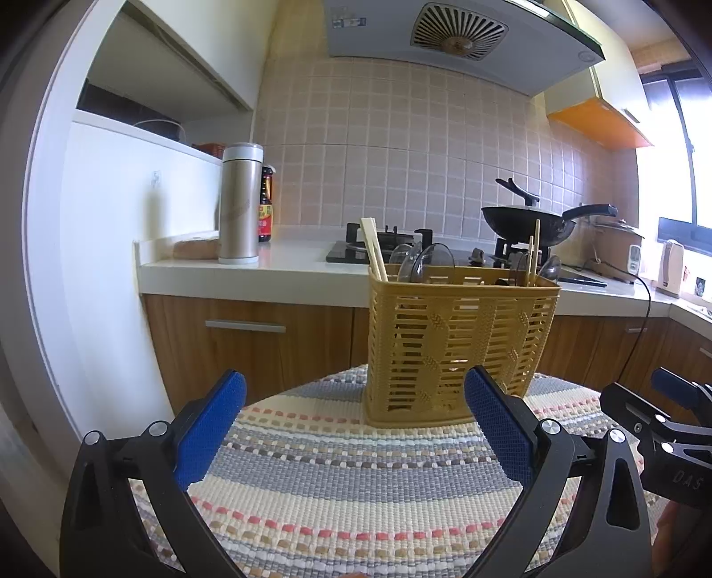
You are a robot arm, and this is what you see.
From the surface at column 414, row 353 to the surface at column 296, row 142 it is 91.8 cm.
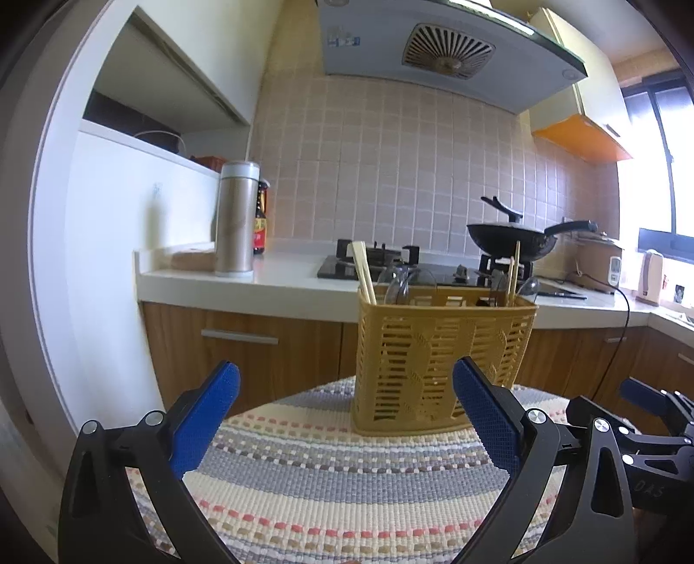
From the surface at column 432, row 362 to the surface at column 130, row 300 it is 50.1 cm.
